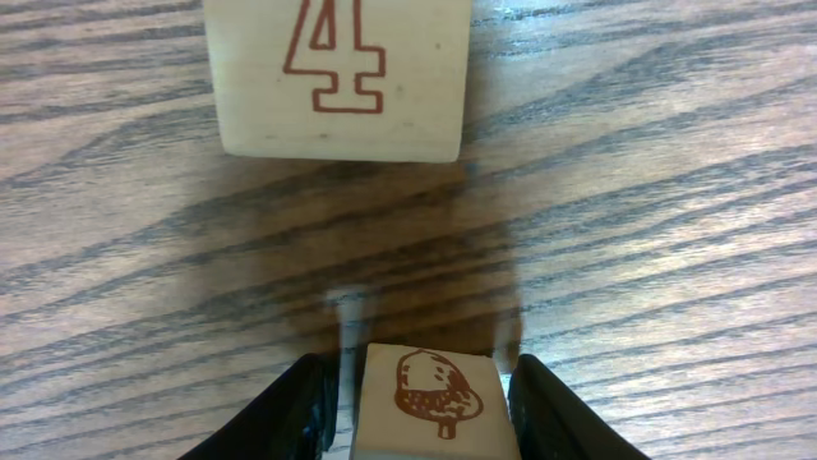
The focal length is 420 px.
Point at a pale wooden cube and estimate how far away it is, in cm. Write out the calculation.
Pixel: (338, 70)
Opposite edges: (213, 81), (465, 81)
Apparent size = 465 - 213 = 252 px
Physical size ≈ 3.0 cm
Distance = focal length × physical size / apparent size = 420 × 3.0 / 252 = 5.0 cm
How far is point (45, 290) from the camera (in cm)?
9.5
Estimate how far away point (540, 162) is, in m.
0.086
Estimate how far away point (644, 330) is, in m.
0.100
